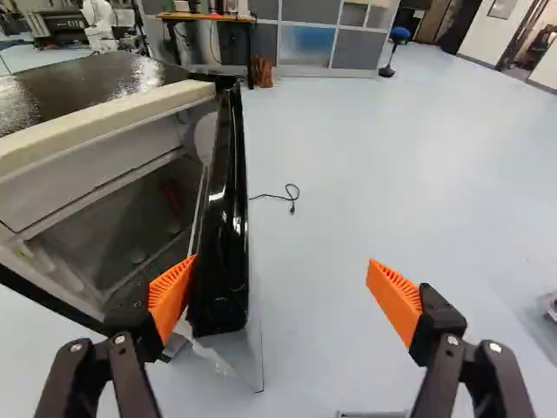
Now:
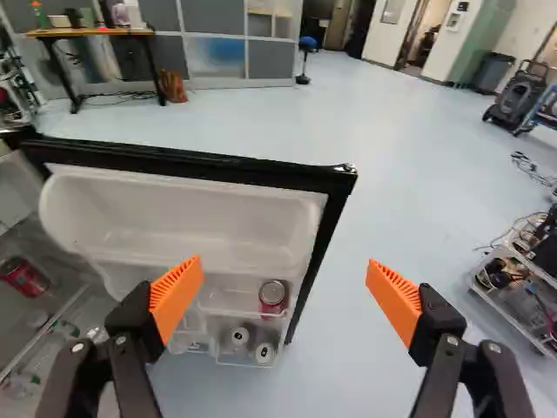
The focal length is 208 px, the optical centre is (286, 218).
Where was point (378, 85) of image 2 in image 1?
[473, 85]
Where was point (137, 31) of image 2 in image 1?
[242, 18]
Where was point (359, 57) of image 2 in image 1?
[455, 52]
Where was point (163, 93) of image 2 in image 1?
[252, 78]
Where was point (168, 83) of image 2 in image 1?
[259, 68]
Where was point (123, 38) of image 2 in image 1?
[228, 24]
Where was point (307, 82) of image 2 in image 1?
[391, 75]
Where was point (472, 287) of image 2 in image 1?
[549, 312]
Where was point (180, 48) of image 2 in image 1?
[274, 36]
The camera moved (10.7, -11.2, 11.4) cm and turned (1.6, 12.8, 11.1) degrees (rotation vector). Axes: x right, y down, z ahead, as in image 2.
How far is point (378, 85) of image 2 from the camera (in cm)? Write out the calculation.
Match in image 1: (473, 85)
Lens distortion: too large to triangulate
Depth by eye ≈ 447.5 cm
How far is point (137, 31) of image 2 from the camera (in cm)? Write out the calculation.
Match in image 1: (242, 18)
Lens distortion: too large to triangulate
Depth by eye ≈ 207.7 cm
